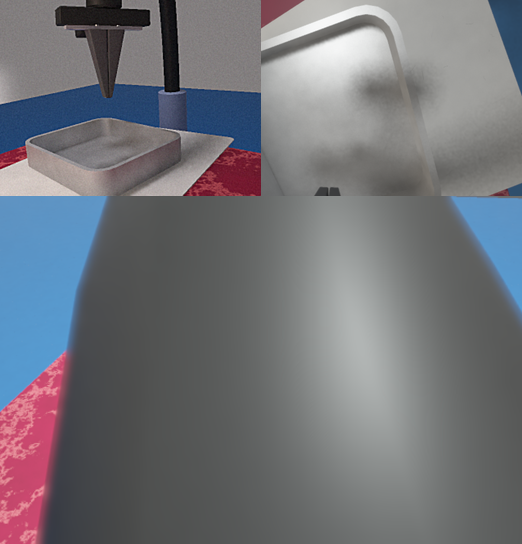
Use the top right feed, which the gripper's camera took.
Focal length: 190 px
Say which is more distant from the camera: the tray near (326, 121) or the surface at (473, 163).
the surface at (473, 163)
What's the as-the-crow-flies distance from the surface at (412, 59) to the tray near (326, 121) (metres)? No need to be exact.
about 0.11 metres
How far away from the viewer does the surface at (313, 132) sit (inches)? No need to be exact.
about 8 inches
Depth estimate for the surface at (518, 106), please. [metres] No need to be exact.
about 0.23 metres
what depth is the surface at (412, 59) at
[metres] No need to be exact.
about 0.20 metres
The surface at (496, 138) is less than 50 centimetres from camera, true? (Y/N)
Y
